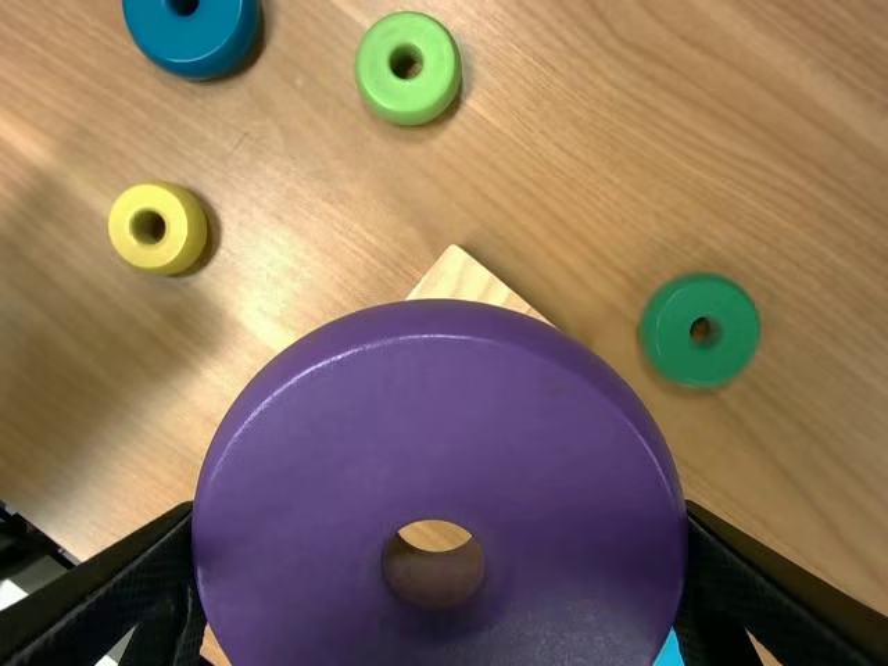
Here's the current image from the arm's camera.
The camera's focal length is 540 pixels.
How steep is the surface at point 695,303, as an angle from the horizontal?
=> approx. 1 deg
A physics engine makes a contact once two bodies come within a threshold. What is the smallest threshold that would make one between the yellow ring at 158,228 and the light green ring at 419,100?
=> approx. 0.101 m
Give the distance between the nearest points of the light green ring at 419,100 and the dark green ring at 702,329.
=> approx. 0.139 m
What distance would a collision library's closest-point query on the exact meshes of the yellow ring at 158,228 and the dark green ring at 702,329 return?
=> approx. 0.229 m
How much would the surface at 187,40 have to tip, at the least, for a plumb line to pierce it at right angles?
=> approx. 2 deg
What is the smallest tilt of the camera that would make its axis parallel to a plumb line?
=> approx. 5 deg
